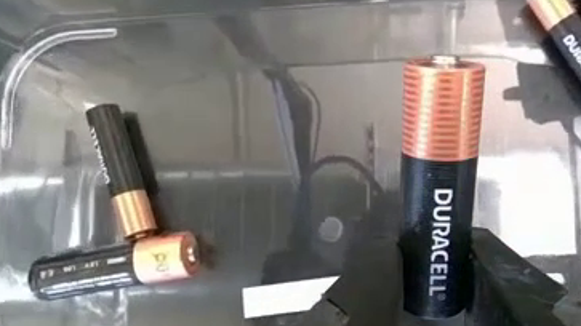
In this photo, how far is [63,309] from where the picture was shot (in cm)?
18.8

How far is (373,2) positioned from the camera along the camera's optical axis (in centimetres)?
17.8

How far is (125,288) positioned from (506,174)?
132 millimetres

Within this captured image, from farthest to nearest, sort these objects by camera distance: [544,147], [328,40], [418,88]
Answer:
[328,40] > [544,147] > [418,88]

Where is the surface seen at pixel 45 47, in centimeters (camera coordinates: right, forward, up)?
(-8.7, 20.2, 4.2)

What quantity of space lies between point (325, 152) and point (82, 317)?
99mm

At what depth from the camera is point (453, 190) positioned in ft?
0.29

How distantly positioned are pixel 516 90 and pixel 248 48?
3.64 inches

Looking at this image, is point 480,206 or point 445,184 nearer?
point 445,184

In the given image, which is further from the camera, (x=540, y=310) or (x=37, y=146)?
(x=37, y=146)

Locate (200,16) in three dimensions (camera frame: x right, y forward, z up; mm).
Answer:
(-31, 191, 52)

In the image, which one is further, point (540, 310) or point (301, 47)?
point (301, 47)

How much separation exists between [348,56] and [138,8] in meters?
0.08

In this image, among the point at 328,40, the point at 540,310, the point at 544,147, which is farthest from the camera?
the point at 328,40

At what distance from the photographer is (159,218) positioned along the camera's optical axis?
0.600 feet

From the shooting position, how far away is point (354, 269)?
0.09m

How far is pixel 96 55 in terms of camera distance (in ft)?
0.65

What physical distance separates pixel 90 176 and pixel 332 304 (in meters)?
0.14

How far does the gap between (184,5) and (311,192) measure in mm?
81

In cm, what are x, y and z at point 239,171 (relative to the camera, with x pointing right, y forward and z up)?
(-1.7, 18.1, -0.3)

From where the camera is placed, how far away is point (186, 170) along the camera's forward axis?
185 millimetres

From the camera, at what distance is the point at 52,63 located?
0.20m

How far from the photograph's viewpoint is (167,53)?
0.19 meters
